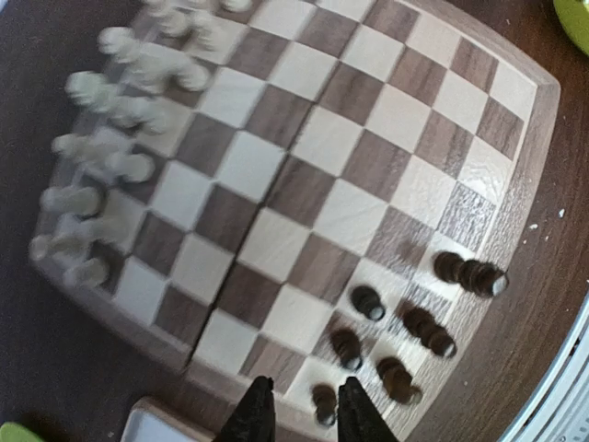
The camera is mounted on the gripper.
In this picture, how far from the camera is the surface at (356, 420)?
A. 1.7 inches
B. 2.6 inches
B
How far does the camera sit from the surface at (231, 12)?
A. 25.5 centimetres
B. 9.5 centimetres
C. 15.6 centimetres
C
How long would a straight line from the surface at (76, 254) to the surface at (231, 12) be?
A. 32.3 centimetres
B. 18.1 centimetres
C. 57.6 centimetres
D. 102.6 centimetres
B
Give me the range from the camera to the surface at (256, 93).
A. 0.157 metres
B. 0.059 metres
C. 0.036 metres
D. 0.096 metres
A
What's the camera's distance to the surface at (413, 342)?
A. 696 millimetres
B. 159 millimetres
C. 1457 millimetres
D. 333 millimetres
B
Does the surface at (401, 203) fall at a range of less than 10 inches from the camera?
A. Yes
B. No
A
